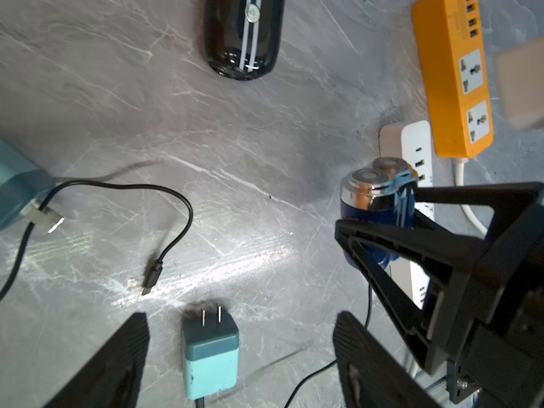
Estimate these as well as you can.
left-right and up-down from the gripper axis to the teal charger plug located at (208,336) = Left 1.0 inches / down 3.8 inches
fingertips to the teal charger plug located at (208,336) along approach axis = 2.4 inches
